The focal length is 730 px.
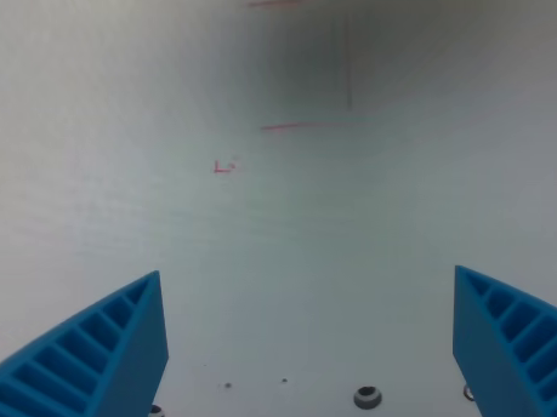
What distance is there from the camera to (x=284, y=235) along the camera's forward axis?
433 millimetres

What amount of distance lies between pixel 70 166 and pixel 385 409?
0.812 ft

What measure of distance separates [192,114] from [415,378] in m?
0.218

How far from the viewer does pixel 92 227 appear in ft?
1.420

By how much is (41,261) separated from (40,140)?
7.4cm

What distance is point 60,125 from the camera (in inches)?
16.18

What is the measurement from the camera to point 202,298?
0.449 metres

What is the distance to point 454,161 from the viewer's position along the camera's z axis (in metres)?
0.416

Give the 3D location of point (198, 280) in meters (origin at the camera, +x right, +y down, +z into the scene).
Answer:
(-0.048, 0.044, 0.444)

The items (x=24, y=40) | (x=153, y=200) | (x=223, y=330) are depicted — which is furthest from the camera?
(x=223, y=330)

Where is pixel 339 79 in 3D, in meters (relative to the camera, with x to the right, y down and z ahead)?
(0.033, -0.070, 0.400)

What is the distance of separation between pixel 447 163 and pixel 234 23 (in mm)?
140

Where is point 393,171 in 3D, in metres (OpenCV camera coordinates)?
(0.066, -0.021, 0.418)

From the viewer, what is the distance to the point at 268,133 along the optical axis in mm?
411

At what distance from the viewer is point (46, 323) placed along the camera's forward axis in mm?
456

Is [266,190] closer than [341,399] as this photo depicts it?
Yes

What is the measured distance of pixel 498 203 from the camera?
0.425 metres

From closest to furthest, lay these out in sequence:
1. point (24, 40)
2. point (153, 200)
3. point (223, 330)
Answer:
point (24, 40) < point (153, 200) < point (223, 330)

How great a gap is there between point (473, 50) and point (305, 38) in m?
0.090

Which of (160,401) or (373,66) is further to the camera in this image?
(160,401)

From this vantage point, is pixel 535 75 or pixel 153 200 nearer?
pixel 535 75

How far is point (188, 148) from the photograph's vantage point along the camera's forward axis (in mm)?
415

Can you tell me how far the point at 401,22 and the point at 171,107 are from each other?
130mm
